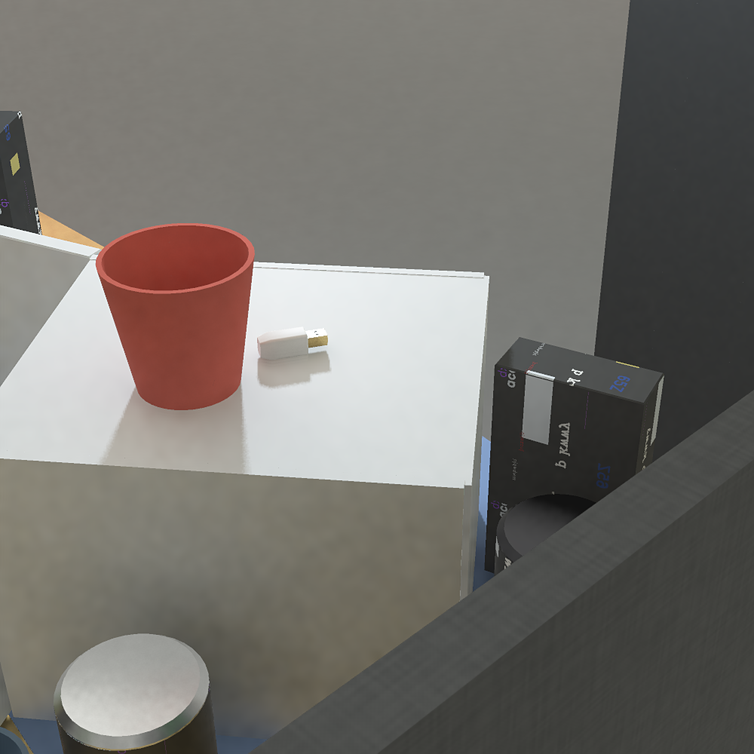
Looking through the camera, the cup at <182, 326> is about 23.7 in away.
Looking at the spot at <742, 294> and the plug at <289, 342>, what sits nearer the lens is the plug at <289, 342>.
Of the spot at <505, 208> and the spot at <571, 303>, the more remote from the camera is the spot at <505, 208>.
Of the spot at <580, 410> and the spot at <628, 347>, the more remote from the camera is the spot at <628, 347>.
